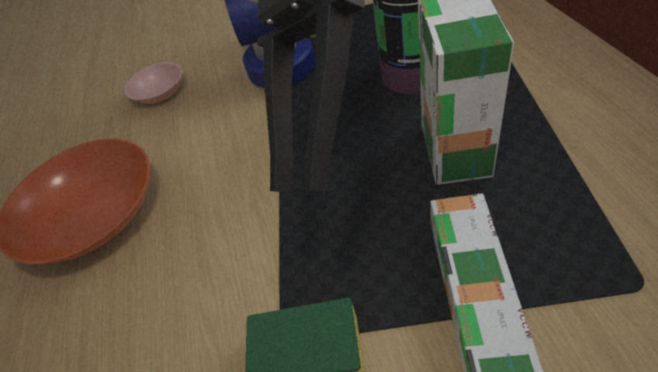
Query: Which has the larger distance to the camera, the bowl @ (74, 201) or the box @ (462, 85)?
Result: the bowl
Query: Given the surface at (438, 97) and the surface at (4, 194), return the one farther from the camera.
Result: the surface at (4, 194)
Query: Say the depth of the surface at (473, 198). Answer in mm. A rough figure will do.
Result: 410 millimetres
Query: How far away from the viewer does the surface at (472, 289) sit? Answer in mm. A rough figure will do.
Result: 354 millimetres
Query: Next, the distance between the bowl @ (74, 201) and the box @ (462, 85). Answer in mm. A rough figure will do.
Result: 494 millimetres
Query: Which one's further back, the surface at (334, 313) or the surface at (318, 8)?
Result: the surface at (334, 313)
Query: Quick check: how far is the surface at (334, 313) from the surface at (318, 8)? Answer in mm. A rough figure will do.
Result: 238 millimetres
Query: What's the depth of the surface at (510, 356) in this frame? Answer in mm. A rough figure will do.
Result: 317 millimetres
